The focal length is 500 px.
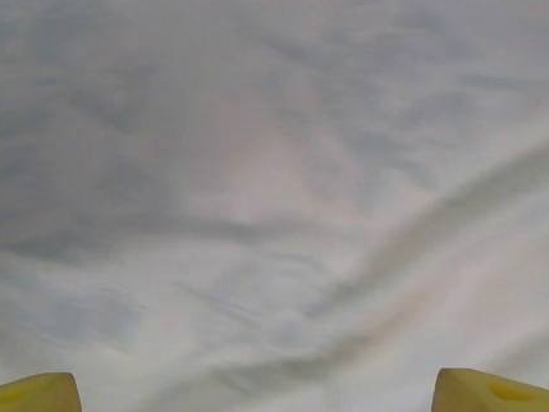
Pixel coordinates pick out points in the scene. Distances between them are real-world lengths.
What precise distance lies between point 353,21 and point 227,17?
0.205 feet

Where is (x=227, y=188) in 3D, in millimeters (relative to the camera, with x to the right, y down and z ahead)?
(-21, -7, 219)

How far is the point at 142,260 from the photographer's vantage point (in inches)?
8.10

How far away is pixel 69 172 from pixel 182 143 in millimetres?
48

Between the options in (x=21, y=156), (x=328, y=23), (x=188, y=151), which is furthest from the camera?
(x=328, y=23)

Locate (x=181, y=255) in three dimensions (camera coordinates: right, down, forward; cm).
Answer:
(-4.0, 2.1, 21.1)

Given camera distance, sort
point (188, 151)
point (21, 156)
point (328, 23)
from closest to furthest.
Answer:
point (21, 156) < point (188, 151) < point (328, 23)

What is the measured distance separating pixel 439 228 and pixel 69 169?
0.175 meters

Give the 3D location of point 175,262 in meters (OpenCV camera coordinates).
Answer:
(-0.042, 0.024, 0.210)

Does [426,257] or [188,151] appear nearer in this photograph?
[188,151]

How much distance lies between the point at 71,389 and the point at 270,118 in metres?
0.161

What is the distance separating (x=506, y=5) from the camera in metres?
0.273

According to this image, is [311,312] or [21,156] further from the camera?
[311,312]

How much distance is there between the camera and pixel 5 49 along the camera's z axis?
0.636ft

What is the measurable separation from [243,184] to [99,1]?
98 mm

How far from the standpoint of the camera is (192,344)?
0.693 feet

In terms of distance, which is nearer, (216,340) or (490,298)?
(216,340)

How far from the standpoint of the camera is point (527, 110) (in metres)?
0.274

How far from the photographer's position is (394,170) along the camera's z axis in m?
0.246

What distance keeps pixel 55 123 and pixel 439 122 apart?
0.180 metres

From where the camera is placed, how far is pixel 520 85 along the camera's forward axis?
0.273m

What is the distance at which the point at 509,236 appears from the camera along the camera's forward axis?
10.48 inches

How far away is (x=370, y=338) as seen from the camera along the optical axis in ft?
0.781
